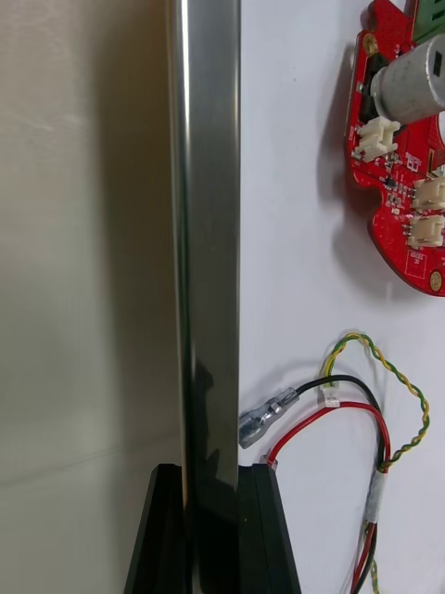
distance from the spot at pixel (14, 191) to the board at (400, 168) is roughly 126 millimeters
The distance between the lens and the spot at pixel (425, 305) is 162 millimeters.
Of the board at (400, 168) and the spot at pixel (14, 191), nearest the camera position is the spot at pixel (14, 191).
